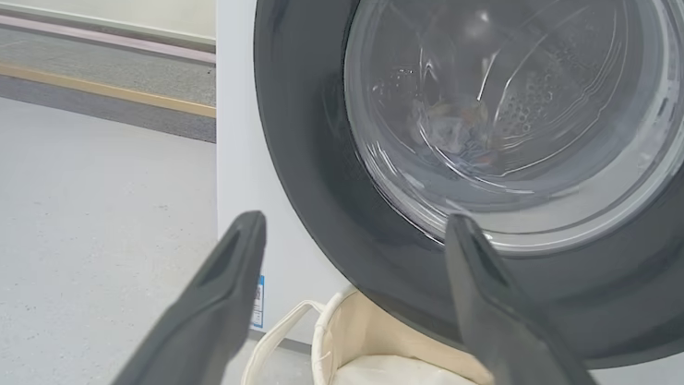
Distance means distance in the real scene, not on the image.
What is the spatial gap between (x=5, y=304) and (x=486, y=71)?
0.76m

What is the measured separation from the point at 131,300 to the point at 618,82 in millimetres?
738

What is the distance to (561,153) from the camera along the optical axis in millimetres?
452

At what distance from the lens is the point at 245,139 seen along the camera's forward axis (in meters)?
0.49

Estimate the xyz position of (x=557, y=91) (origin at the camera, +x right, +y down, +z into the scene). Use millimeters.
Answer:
(216, -100, 432)

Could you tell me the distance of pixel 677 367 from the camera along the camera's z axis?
71.6cm

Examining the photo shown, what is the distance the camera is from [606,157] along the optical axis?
440 millimetres

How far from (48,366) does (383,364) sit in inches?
17.70

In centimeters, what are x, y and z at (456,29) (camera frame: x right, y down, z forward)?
(11.2, -15.7, 42.4)

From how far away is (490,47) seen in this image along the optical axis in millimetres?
427

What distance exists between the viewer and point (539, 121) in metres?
0.45

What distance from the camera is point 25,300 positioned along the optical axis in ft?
2.36

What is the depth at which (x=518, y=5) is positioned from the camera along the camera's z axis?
1.318ft

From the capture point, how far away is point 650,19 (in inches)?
14.72

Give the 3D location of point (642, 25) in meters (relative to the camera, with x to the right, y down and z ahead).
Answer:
(0.271, -0.150, 0.379)
